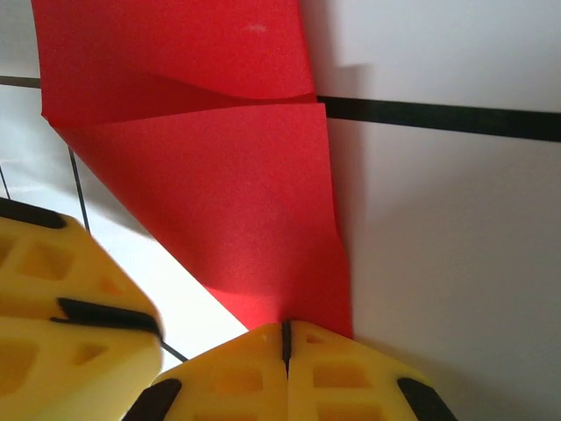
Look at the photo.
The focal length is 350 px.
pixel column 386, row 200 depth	0.067 meters
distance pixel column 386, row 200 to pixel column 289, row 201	0.021 meters
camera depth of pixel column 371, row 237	0.071 meters
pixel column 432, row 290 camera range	0.067 meters
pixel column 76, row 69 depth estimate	0.103 meters
